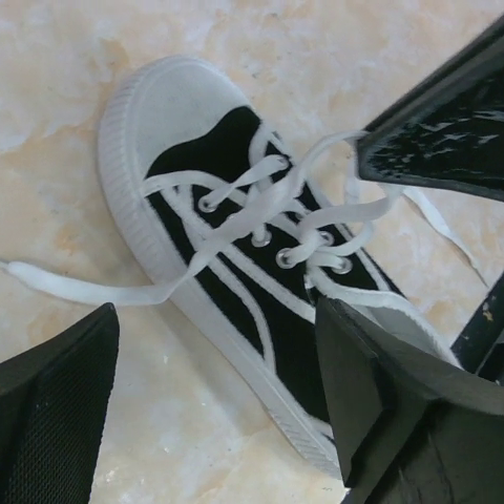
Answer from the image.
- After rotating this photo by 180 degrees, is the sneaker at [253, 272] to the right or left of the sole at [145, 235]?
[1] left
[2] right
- [1] left
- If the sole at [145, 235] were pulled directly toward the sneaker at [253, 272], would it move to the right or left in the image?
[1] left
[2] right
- [2] right
